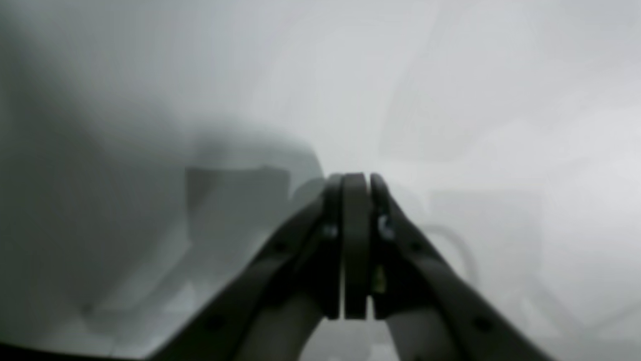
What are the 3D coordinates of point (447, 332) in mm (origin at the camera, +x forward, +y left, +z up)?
(59, -23, -28)

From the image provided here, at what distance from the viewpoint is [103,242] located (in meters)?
0.160

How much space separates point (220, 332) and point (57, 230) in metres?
0.143

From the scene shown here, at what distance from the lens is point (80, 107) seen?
0.143 m

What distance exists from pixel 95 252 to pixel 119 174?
0.141 feet

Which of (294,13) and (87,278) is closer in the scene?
(294,13)

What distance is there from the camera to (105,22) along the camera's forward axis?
0.132 meters

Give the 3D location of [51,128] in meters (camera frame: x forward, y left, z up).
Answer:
(0.148, 0.108, 0.020)

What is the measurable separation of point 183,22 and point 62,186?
0.296ft

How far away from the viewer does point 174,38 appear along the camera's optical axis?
128 mm

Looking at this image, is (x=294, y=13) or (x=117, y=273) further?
(x=117, y=273)

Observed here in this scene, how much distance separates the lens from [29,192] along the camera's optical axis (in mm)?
159

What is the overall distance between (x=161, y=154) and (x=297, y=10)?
0.076 m

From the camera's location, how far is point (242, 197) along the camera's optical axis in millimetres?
141

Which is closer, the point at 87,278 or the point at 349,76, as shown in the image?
the point at 349,76

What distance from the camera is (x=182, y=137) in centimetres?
13.7

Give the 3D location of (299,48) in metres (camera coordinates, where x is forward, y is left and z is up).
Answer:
(0.121, 0.007, 0.045)

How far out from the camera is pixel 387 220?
91 mm

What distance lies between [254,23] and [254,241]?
0.082 metres

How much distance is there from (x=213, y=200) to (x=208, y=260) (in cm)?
2.9

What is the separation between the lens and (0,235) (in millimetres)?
170
